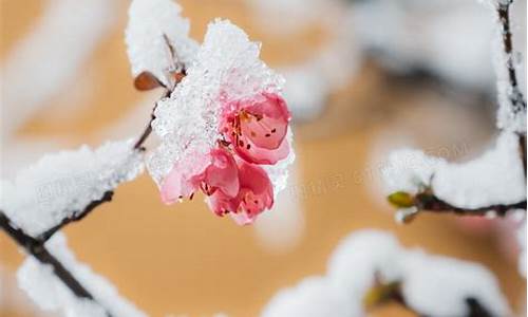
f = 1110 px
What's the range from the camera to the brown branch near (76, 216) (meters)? 0.411 m
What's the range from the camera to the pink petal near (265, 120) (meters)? 0.392 m
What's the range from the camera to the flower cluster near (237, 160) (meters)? 0.399 m
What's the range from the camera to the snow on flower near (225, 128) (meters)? 0.389 m
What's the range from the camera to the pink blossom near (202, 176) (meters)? 0.388 m
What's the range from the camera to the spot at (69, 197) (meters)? 0.418 m
